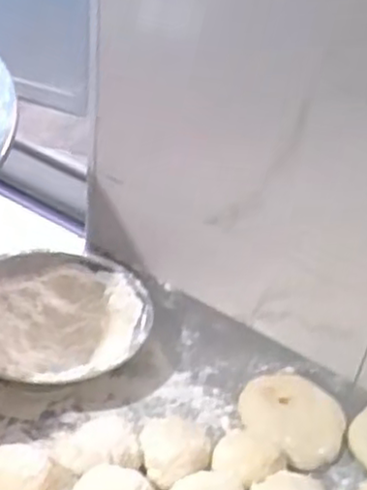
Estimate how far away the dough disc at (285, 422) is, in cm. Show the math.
Endpoints: (248, 382), (338, 455)
Actual size ≈ 9.9 cm
Size in pixels = √((338 − 248)² + (455 − 382)²) = 116 px
Focal length ≈ 720 px
Distance = focal length × actual size ÷ size in pixels = 720 × 9.9 ÷ 116 = 61.4 cm
